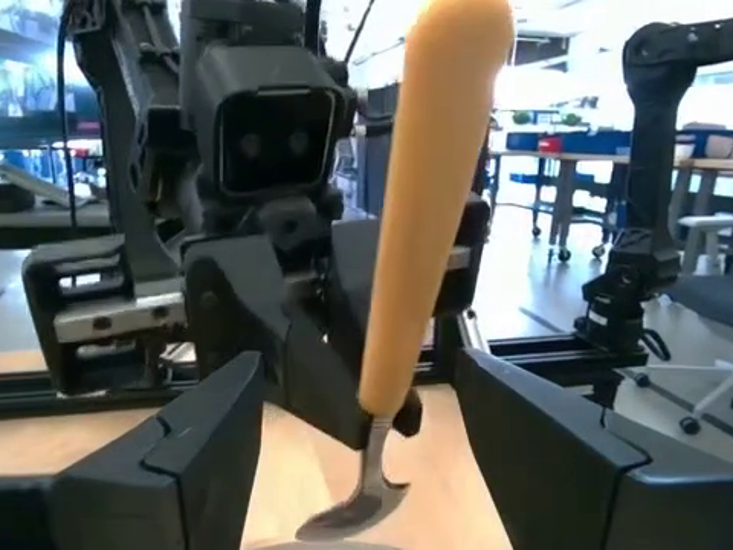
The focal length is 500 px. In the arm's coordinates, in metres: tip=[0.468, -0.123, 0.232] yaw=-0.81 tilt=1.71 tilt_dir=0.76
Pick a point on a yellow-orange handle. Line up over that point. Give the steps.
Yellow-orange handle: at (461, 35)
Where the gripper would land: (357, 367)
Offset right in the image ≈ 0.011 m
Offset up in the image ≈ -0.029 m, ignoring height (the point only appears above the landing spot because of the viewpoint)
Image right, in the arm's axes = (cos(yaw), sin(yaw)) = (cos(-0.81), sin(-0.81)) = (0.689, -0.724)
Image up, in the arm's axes = (-sin(yaw), cos(yaw)) = (0.724, 0.689)
Move = offset right × image right + offset up × image up = 0.011 × (0.689, -0.724) + (-0.029) × (0.724, 0.689) = (-0.013, -0.028) m
Target = tip + move = (0.468, -0.123) + (-0.013, -0.028) = (0.455, -0.151) m
Distance to move = √((-0.013)² + (-0.028)²) = 0.031 m
Lined up before the move (within 0.02 m)? 0.031 ≥ 0.02, so no
